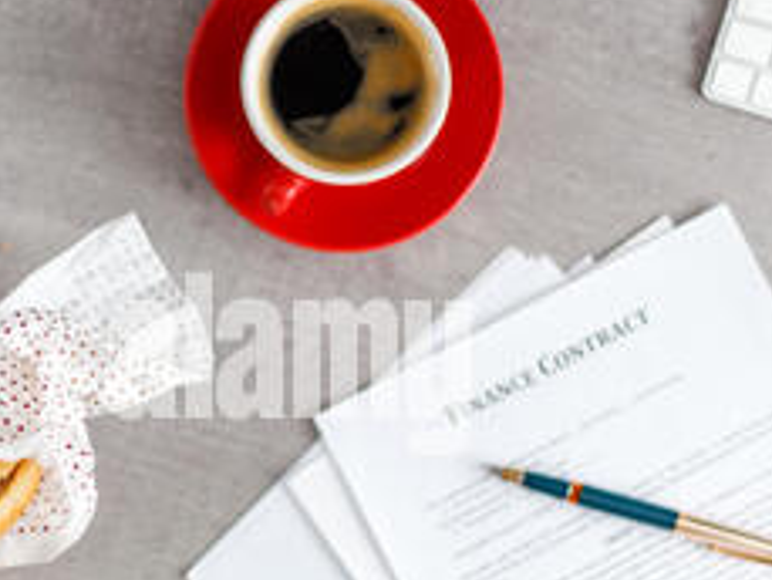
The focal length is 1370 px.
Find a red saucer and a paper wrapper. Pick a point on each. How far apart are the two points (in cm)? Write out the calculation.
Red saucer: at (321, 200), depth ~ 59.7 cm
Paper wrapper: at (11, 396), depth ~ 55.1 cm
Difference in the image plane ~ 15.2 cm
Depth difference = 59.7 - 55.1 = 4.6 cm
Straight-line distance = sqrt(difference in the image plane**2 + depth difference**2) = sqrt(15.2**2 + 4.6**2) = 15.9 cm
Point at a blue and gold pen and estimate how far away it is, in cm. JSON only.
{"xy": [662, 517], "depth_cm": 60.7}
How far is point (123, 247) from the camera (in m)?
0.61
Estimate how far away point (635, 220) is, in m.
0.62
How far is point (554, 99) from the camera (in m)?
0.61
